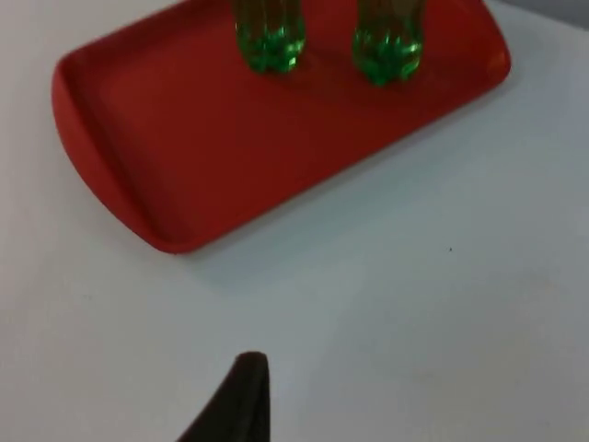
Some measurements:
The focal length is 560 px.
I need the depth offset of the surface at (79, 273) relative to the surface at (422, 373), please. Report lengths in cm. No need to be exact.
Around 6 cm deeper.
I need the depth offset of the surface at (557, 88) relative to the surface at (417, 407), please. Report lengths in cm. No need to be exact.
Around 13 cm deeper.
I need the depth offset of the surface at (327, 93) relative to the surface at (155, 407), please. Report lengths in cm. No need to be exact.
Around 13 cm deeper.
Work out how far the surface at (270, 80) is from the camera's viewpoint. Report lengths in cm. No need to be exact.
That's 52 cm.
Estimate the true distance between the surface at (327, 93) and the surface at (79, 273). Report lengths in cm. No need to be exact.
I get 26 cm.
